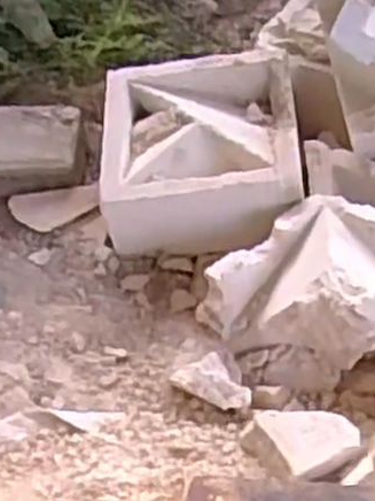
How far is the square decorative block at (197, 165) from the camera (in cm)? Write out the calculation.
Opposite edges: (101, 152), (299, 152)
Actual size ~ 21.1 cm
Apparent size = 299 - 101 = 198 px
Focal length ~ 910 px
Depth = focal length * actual size / apparent size = 910 * 21.1 / 198 = 97.0 cm
